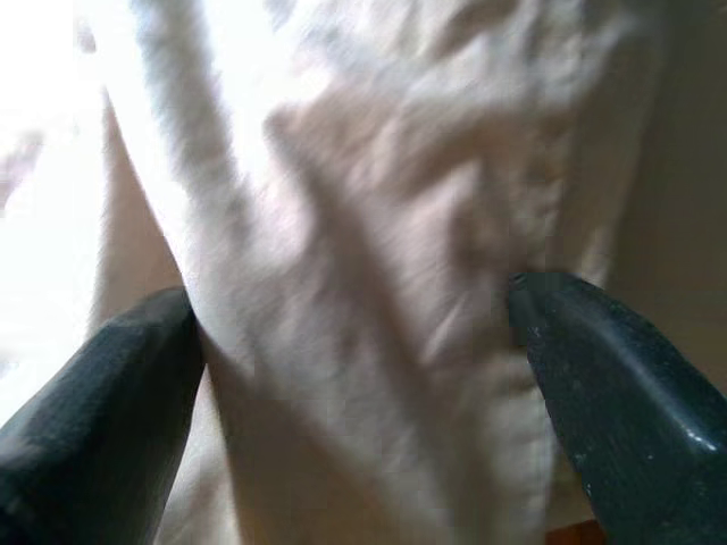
Give the 3D distance separating the spot at (115, 210) and the spot at (83, 118). I need it in millimeters. Reply in plain English.
=> The estimated distance from the spot at (83, 118) to the spot at (115, 210) is 26 mm.
Tell me the distance from the camera to the spot at (210, 325). I need it in millimeters. Reply in plain English.
=> The camera is separated from the spot at (210, 325) by 86 mm.
How far is the spot at (210, 325) to the spot at (297, 299) (millimeters)? Reply in plain English.
=> The distance separating the spot at (210, 325) and the spot at (297, 299) is roughly 17 mm.
